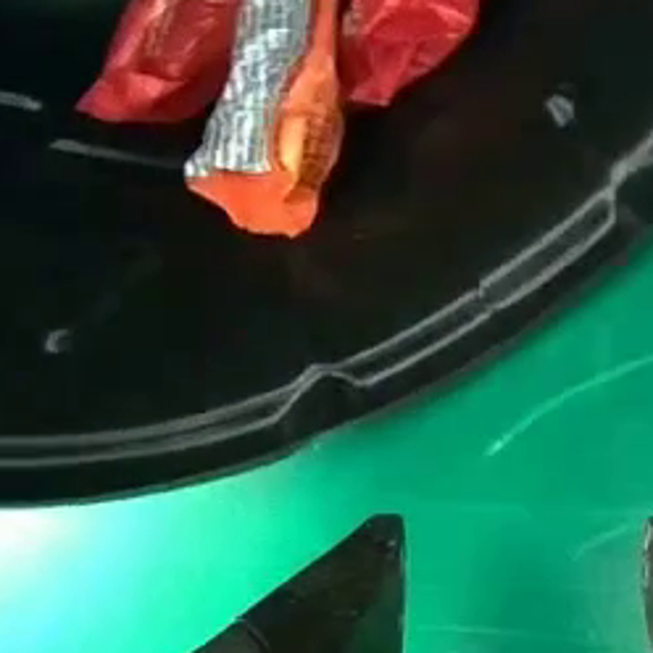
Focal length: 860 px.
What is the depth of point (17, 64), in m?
0.16
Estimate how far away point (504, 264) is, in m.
0.14
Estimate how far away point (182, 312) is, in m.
0.15
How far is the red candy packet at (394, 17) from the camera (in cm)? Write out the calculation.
True size ≈ 2.2 cm
Endpoints: (346, 17), (475, 17)
Size in the image = 475 - 346 = 129 px
Depth = focal length × true size / size in the image = 860 × 2.2 / 129 = 14.7 cm
